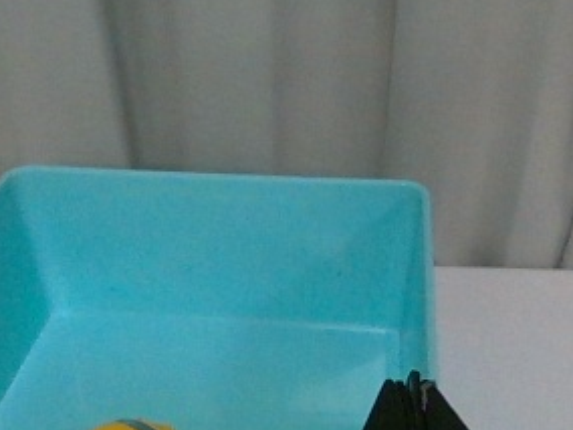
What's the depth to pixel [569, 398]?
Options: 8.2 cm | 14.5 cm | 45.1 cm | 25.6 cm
45.1 cm
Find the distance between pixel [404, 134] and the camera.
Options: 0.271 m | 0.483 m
0.483 m
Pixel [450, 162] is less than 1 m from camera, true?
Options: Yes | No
Yes
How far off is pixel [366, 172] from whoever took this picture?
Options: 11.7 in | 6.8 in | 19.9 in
19.9 in
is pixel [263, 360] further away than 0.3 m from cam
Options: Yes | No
Yes
